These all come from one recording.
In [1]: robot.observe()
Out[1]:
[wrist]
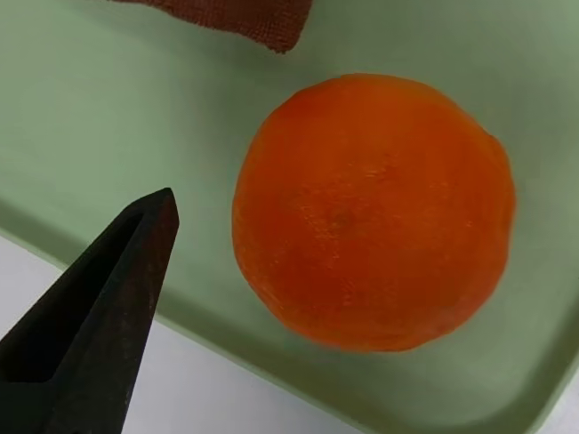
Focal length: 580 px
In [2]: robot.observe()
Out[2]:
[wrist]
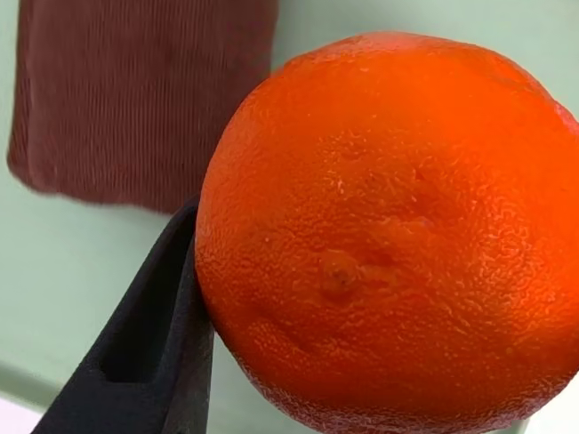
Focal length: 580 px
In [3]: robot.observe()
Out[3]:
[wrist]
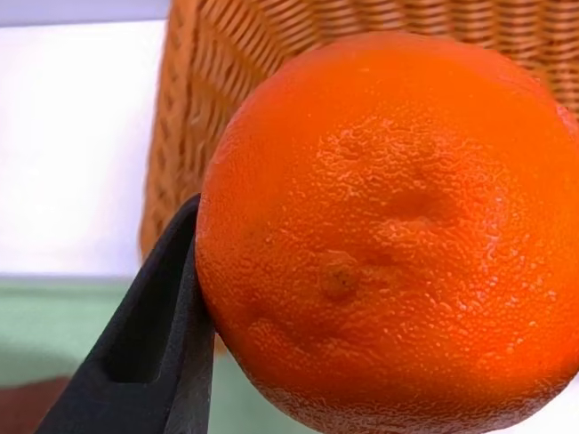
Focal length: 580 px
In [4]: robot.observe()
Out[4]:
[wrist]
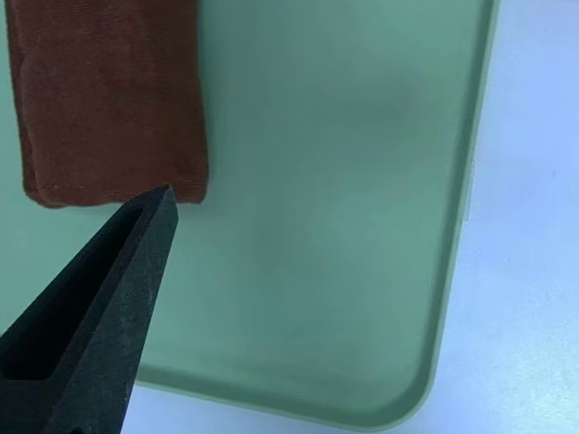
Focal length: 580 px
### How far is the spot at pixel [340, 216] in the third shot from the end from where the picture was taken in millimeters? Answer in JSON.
{"estimate_mm": 78}

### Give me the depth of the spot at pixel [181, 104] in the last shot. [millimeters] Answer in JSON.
{"estimate_mm": 272}

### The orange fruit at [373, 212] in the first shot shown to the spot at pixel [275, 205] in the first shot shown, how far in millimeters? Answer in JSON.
{"estimate_mm": 23}

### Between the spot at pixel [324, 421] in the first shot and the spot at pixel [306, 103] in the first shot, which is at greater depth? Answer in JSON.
{"estimate": "spot at pixel [324, 421] in the first shot"}

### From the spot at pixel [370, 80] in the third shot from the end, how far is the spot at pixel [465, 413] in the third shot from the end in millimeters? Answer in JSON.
{"estimate_mm": 49}

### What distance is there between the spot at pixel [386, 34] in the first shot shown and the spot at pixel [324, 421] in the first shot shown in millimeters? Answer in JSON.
{"estimate_mm": 138}

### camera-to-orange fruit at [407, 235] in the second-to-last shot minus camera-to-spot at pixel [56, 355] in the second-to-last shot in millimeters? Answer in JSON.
{"estimate_mm": -245}

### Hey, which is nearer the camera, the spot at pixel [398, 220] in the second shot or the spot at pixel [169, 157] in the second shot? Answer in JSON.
{"estimate": "spot at pixel [398, 220] in the second shot"}

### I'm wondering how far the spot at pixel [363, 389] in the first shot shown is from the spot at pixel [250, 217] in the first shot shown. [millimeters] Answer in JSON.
{"estimate_mm": 98}

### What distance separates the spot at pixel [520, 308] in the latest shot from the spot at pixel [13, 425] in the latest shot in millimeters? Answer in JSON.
{"estimate_mm": 256}

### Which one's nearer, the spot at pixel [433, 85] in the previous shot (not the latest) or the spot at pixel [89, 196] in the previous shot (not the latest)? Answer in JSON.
{"estimate": "spot at pixel [433, 85] in the previous shot (not the latest)"}

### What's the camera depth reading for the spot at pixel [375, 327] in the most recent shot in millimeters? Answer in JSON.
{"estimate_mm": 292}

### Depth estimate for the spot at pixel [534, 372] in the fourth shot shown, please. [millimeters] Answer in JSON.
{"estimate_mm": 276}

